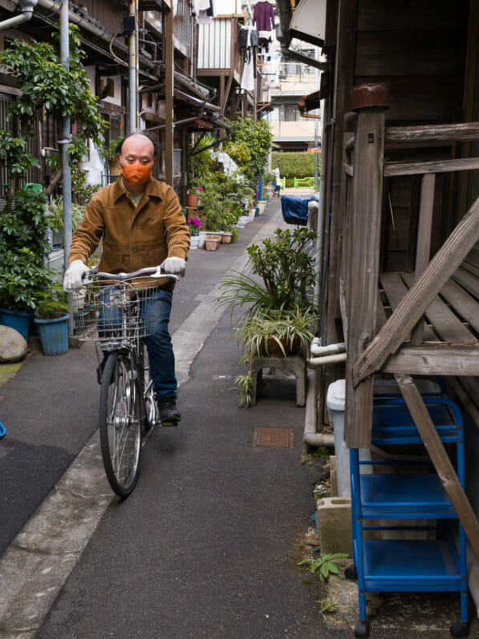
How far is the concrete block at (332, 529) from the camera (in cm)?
422.3
